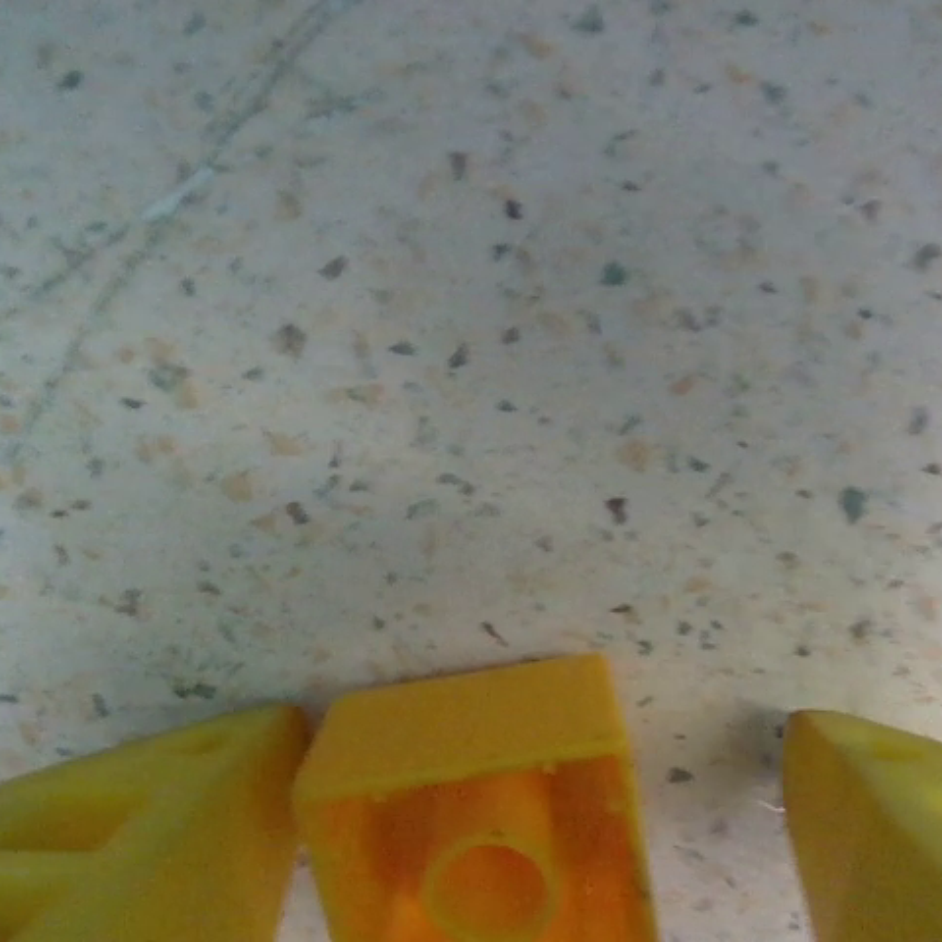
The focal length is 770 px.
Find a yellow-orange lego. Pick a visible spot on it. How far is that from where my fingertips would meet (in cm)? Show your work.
Where the fingertips would meet: pixel (542, 750), depth ≈ 9.3 cm
Yellow-orange lego: pixel (468, 799), depth ≈ 7.5 cm
Ahead = object depth - fingertip depth = 7.5 - 9.3 = -1.8 cm
Right of the fingertips ≈ -0.8 cm
Down from the fingertips ≈ -0.2 cm
Distance = √(ahead² + right² + down²) = √((-1.8)² + (-0.8)² + (-0.2)²) = 2.0 cm
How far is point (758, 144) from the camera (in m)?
0.081
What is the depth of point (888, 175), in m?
0.082
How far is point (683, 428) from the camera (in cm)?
8.7
